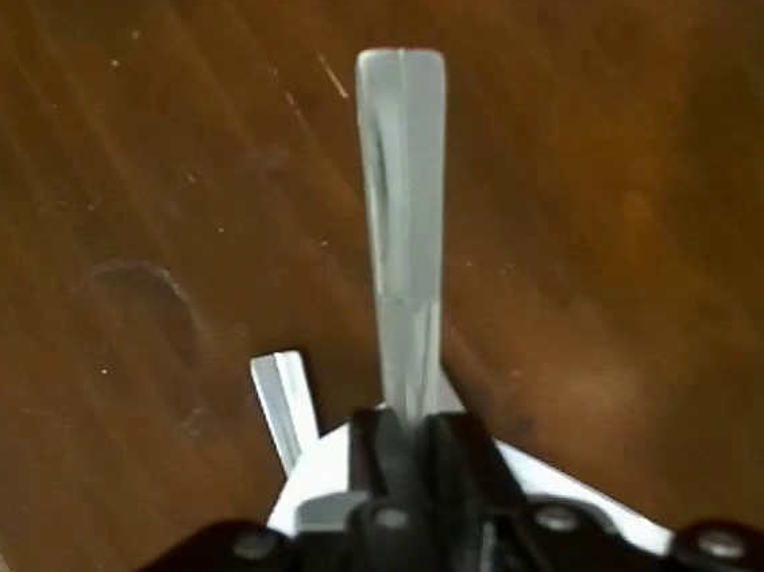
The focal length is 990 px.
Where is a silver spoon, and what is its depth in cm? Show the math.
Location: (405, 188)
Edges: (400, 48), (409, 427)
Size in pixels = sqrt((409 - 400)^2 + (427 - 48)^2) = 379 px
Actual size ≈ 6.1 cm
Distance = focal length * actual size / size in pixels = 990 * 6.1 / 379 = 15.9 cm
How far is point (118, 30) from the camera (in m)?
0.330
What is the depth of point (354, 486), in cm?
15.0
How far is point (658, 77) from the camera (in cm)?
27.4
